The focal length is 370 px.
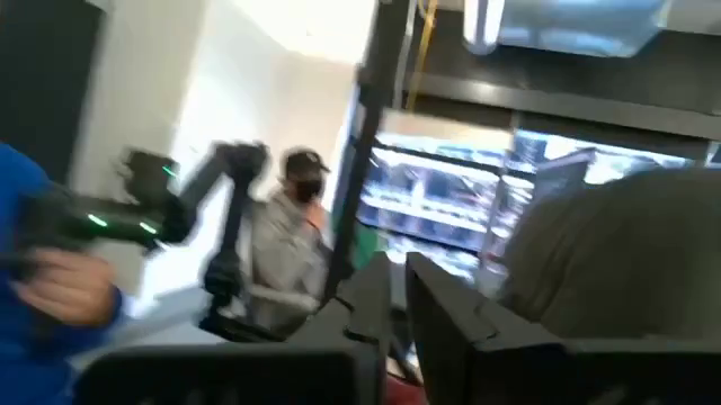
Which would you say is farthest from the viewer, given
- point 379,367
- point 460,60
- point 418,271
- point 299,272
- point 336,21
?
point 460,60

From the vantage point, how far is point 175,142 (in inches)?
89.67

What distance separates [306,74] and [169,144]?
4.227 feet

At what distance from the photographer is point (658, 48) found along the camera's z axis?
322.4cm

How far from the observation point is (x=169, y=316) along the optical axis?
2656mm

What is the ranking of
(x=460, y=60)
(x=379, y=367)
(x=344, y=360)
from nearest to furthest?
(x=344, y=360), (x=379, y=367), (x=460, y=60)

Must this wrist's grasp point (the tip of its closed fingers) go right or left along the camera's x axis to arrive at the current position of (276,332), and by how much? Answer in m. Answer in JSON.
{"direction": "left", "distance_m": 0.212}

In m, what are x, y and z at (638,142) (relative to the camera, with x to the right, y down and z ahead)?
(2.532, -0.576, 3.386)

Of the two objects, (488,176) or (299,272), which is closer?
(299,272)

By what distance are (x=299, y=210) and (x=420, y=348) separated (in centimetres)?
141.8

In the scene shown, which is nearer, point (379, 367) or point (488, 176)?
point (379, 367)

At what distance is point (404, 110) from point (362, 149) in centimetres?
323.8

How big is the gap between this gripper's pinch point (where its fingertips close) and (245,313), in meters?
0.814

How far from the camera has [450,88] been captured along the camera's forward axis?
3.552 meters

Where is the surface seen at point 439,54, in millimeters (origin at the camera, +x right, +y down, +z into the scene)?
(711, -1452, 3549)

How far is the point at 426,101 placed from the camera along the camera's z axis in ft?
12.242

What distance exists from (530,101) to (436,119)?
34.77 inches

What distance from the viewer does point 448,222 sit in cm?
368.2

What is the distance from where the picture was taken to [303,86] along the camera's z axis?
3062mm

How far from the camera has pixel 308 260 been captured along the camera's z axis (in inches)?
54.40

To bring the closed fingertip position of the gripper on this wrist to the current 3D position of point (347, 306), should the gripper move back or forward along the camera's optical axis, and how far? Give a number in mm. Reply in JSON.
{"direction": "back", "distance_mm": 39}

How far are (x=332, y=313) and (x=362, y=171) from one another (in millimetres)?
619

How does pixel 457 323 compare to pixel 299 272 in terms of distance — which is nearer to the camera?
pixel 457 323

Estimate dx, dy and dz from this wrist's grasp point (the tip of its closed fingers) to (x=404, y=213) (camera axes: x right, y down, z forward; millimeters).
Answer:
(381, 75, 3641)

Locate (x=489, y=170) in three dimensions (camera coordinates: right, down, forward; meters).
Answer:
(1.216, -0.332, 3.628)

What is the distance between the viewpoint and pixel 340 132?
3057mm

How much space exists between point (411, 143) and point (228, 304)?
3.179 meters
